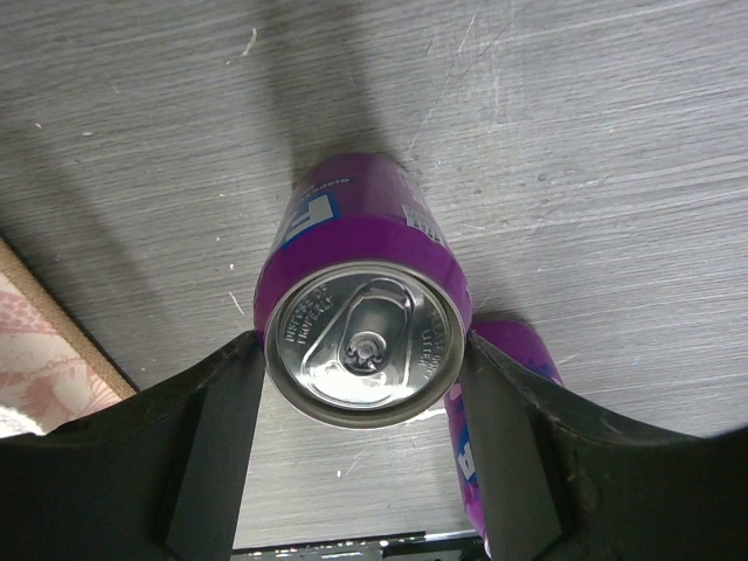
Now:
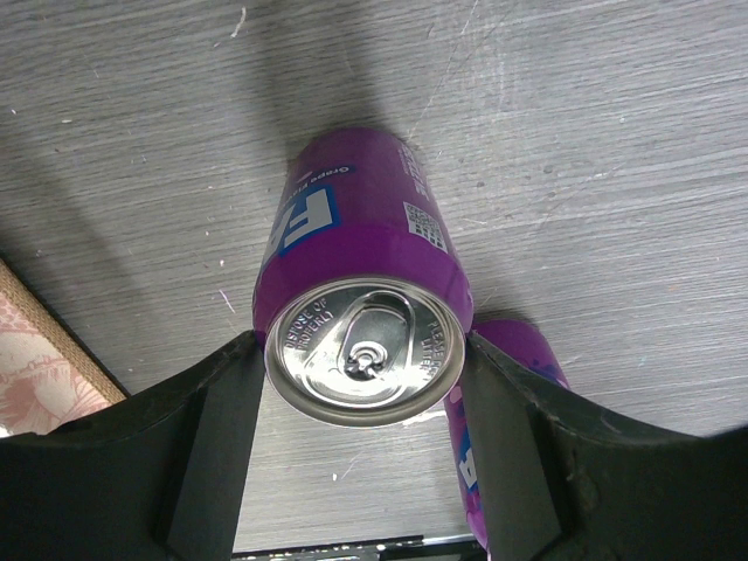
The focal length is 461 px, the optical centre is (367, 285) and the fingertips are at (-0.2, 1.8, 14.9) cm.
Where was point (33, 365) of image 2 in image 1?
[51, 364]
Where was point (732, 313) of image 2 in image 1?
[721, 314]
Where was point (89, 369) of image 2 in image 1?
[104, 369]
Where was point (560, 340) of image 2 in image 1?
[555, 340]
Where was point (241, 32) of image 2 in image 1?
[251, 50]
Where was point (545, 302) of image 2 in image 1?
[540, 303]
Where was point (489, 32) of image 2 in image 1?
[484, 49]
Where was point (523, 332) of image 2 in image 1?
[519, 333]
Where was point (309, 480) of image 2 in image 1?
[314, 477]
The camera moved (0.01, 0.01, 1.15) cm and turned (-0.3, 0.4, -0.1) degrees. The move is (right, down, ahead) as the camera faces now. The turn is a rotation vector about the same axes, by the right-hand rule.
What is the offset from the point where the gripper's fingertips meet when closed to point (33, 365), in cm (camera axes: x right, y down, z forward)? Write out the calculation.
Match in image 1: (51, 364)
Lens distortion: small, but the shift is too small to rely on once the turn is undone
Estimated depth ≈ 24.5 cm
Right of the camera ≈ -18.0 cm
Down from the camera ≈ 4.3 cm
Offset = (right, down, depth) − fingertips = (-18.0, 4.3, 24.5) − (-0.2, 1.8, 14.9) = (-17.8, 2.5, 9.6) cm
If I closed now, would that point be between the fingertips? no
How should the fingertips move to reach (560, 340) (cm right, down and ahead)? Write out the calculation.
Match in image 1: (555, 340)
Lens distortion: small
With the camera's turn undone = (555, 340) rotated by (0.3, -0.4, 0.1) degrees = (551, 338)
Disparity in x = 551 − 560 = -9 px, too small to triangulate
Estimated depth ≈ 27.1 cm
Right of the camera = (x − centre x) × depth ÷ focal length = (560 − 367) × 27.1 ÷ 461 = 11.3 cm
Down from the camera = (y − centre y) × depth ÷ focal length = (340 − 285) × 27.1 ÷ 461 = 3.2 cm
Offset = (right, down, depth) − fingertips = (11.3, 3.2, 27.1) − (-0.2, 1.8, 14.9) = (11.5, 1.4, 12.2) cm
If I closed now, would that point be between the fingertips? no
